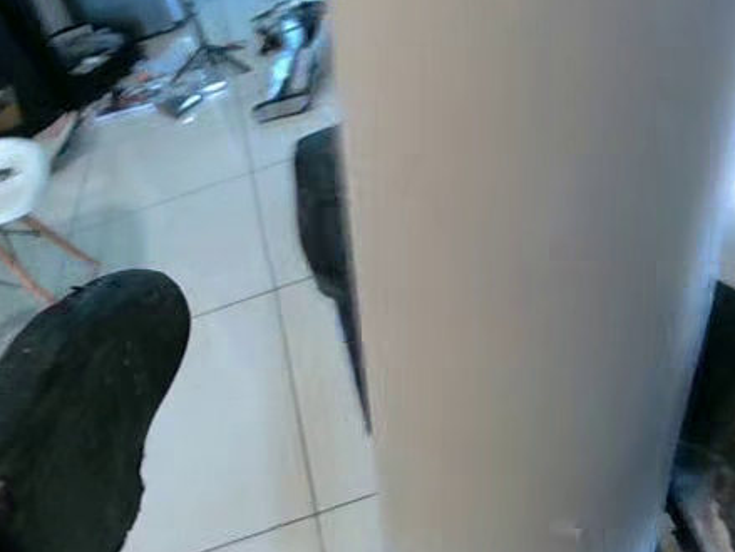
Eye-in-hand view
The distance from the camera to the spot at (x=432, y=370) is 7 centimeters.
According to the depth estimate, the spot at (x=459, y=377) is 7 centimeters from the camera.
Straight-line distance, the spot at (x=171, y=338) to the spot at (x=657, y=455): 6 centimeters.
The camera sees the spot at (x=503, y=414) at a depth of 7 centimeters.
